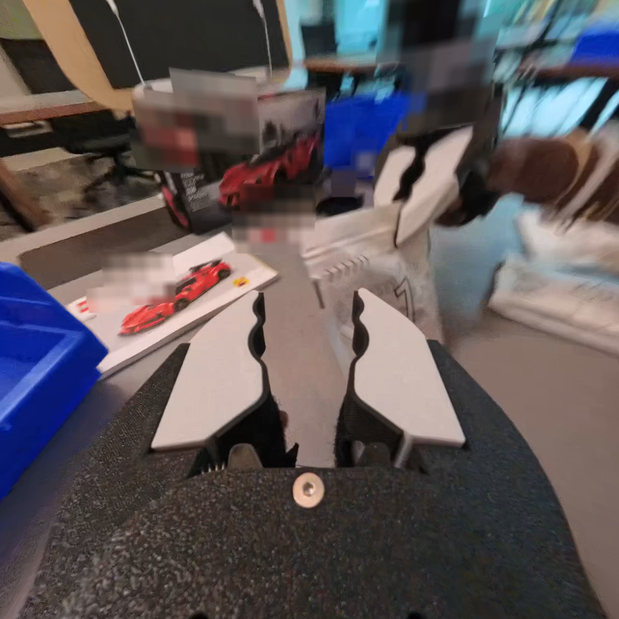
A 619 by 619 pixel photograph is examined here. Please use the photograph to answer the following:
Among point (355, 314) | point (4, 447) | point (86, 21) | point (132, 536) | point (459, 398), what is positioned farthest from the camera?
point (86, 21)

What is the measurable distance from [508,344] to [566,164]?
15.3cm

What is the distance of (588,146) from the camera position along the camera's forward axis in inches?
8.10

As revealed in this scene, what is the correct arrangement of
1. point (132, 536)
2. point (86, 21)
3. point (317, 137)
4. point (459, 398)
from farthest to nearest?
point (317, 137)
point (86, 21)
point (459, 398)
point (132, 536)

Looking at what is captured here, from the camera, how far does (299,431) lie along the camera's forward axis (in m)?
0.19

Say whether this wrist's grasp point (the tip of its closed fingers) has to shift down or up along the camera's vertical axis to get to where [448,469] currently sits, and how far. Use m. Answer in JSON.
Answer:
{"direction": "down", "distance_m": 0.043}

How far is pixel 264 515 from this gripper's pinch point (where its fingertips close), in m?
0.11

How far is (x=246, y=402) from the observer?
0.07 metres

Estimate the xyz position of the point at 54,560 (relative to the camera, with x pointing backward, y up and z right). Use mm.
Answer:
(-45, -43, -44)

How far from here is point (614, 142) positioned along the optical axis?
0.669ft

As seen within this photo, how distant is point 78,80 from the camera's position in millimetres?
308

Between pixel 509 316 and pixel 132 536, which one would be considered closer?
pixel 132 536

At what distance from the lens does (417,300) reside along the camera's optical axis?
19.5 cm

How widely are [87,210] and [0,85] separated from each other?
3.13 meters

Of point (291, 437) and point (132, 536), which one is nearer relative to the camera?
point (132, 536)

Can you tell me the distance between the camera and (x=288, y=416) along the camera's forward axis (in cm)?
19.5

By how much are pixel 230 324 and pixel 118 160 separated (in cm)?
282.6

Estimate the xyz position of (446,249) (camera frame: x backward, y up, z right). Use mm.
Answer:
(-337, 78, 177)

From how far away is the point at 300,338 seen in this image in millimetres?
246

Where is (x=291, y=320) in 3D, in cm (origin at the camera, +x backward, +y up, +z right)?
(-26.2, -1.1, -1.8)

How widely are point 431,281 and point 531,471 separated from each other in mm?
170

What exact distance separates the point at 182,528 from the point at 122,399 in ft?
0.69

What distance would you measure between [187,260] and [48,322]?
17.3 centimetres

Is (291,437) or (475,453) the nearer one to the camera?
(475,453)

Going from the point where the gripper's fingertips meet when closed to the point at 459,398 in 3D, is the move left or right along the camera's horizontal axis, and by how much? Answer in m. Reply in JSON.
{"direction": "right", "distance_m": 0.041}

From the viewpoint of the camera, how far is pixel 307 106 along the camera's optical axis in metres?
0.39

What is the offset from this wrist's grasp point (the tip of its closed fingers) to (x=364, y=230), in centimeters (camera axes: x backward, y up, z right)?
(-1.8, 4.1, 3.4)
